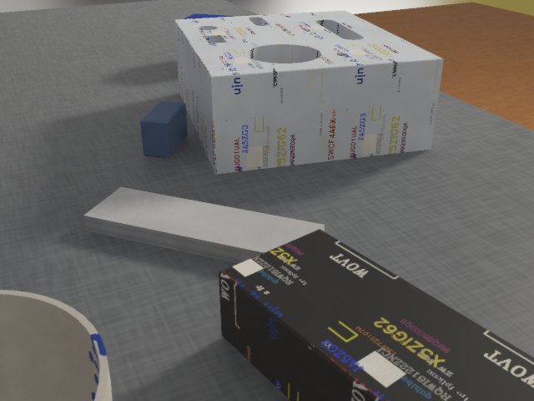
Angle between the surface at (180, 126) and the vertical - 0 degrees
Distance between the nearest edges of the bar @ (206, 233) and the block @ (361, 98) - 0.05 metres
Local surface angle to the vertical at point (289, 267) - 90 degrees
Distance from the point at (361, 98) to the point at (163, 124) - 0.11 metres
